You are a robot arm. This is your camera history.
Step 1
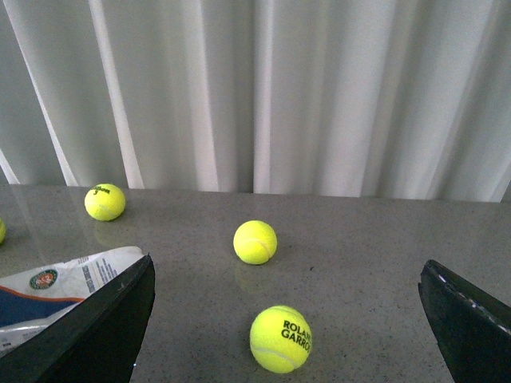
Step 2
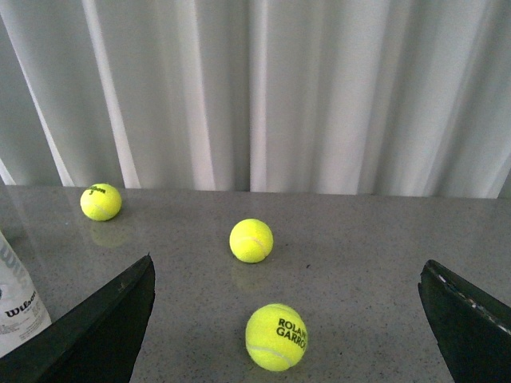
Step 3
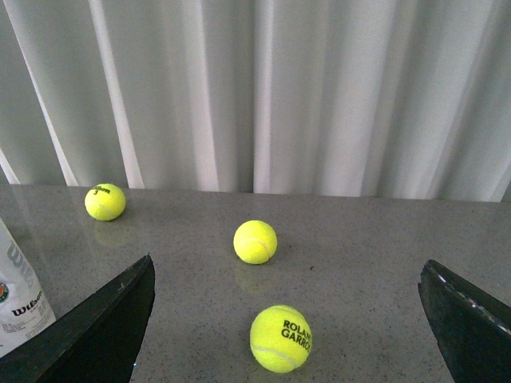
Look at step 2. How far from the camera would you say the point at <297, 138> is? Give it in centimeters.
66.2
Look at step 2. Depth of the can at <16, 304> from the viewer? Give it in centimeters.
31.2
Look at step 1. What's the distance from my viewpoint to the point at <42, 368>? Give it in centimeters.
5.7
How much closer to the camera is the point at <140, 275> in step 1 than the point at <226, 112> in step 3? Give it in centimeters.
52.7
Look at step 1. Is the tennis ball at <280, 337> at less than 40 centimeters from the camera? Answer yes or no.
Yes
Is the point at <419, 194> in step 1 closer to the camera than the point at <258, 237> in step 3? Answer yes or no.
No
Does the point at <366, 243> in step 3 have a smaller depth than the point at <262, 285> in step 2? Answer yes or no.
No
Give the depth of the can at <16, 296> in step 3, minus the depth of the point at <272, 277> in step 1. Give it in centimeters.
-17.2
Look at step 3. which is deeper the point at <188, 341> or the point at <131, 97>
point at <131, 97>
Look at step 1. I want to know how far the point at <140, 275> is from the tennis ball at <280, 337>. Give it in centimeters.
27.5
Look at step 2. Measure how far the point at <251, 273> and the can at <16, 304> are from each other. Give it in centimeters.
28.8
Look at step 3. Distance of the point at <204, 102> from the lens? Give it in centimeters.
59.2
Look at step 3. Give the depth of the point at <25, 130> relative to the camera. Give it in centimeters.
66.7
